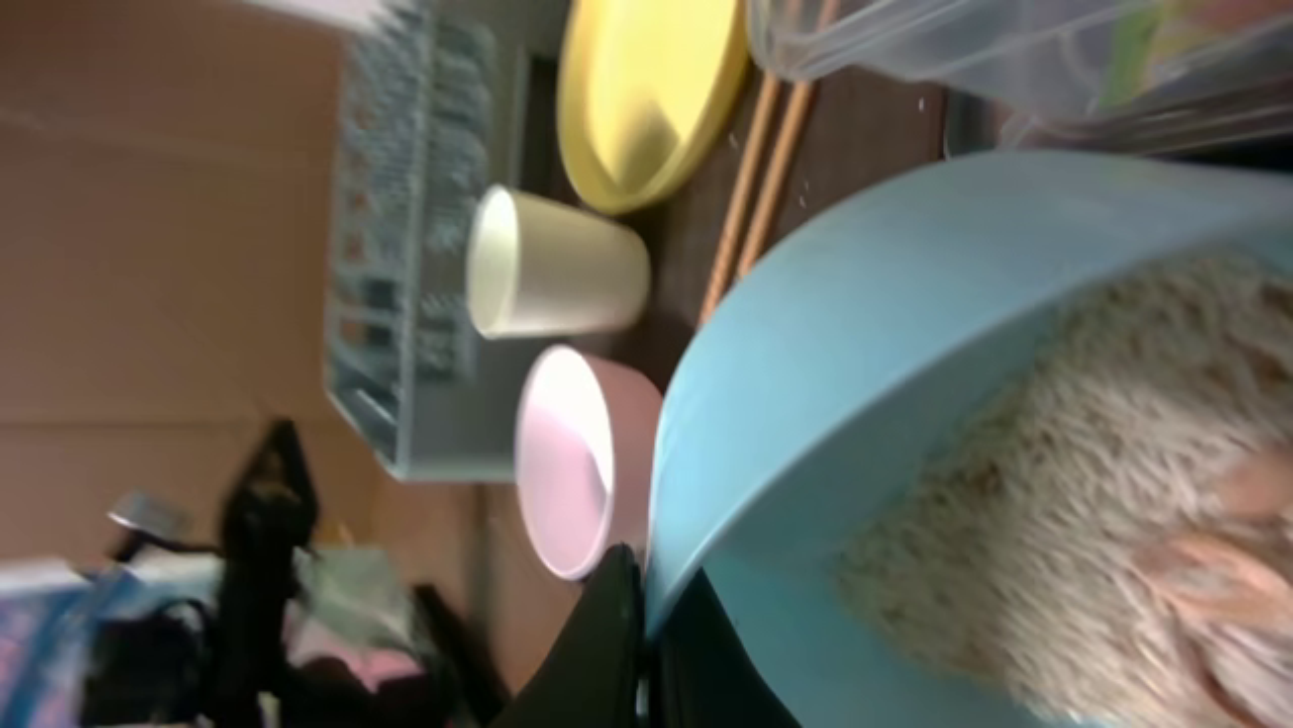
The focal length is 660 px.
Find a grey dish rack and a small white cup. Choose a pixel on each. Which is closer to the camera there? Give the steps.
Grey dish rack: at (425, 381), depth ≈ 45.3 cm
Small white cup: at (558, 265), depth ≈ 32.6 cm
Comparison: 32.6 < 45.3
Closer: small white cup
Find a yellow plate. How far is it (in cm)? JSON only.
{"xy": [653, 53], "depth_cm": 36.5}
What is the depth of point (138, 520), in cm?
48.4
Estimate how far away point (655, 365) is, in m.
0.352
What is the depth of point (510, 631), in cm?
53.4
